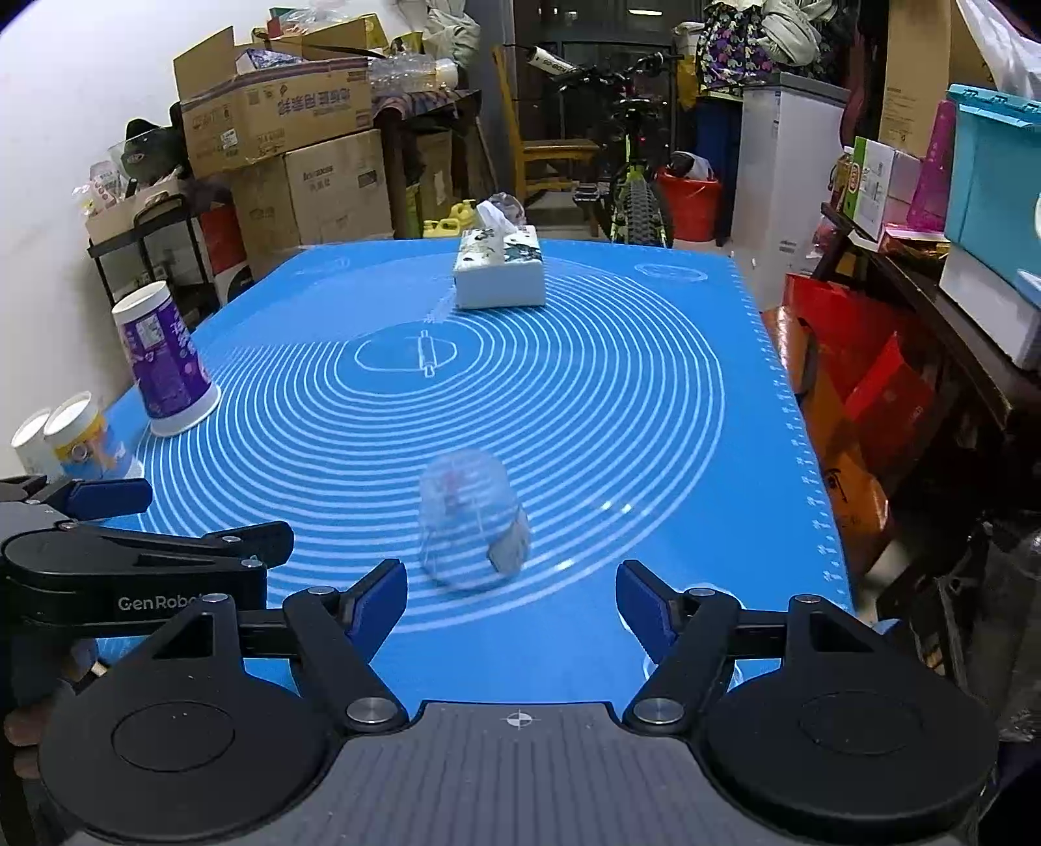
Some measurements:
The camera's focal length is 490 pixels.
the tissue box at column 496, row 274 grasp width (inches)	3.5
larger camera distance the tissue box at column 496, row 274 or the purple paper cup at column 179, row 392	tissue box
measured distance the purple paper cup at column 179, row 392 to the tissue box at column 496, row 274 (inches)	12.5
